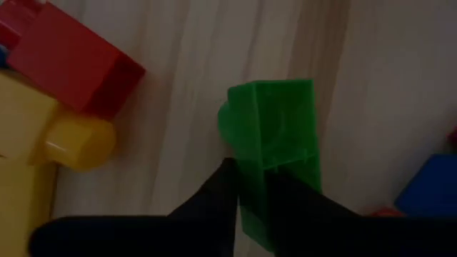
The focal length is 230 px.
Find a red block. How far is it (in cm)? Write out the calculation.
Position in the image: (73, 64)
Opposite edges: (53, 97), (96, 35)
Size in pixels = √((96 − 53)² + (97 − 35)²) = 75 px
Physical size ≈ 3.2 cm
Distance from the camera = focal length × physical size ÷ size in pixels = 230 × 3.2 ÷ 75 = 9.8 cm
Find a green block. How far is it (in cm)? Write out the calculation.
Position in the image: (267, 111)
Opposite edges: (239, 168), (319, 161)
Size in pixels = √((319 − 239)² + (168 − 161)²) = 80 px
Physical size ≈ 3.2 cm
Distance from the camera = focal length × physical size ÷ size in pixels = 230 × 3.2 ÷ 80 = 9.2 cm
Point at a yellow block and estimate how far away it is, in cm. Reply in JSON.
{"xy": [26, 180], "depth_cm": 10.8}
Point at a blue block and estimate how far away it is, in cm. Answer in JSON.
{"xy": [427, 198], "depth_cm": 11.4}
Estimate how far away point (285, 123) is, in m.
0.098
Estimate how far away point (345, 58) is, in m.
0.128
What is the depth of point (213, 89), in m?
0.127
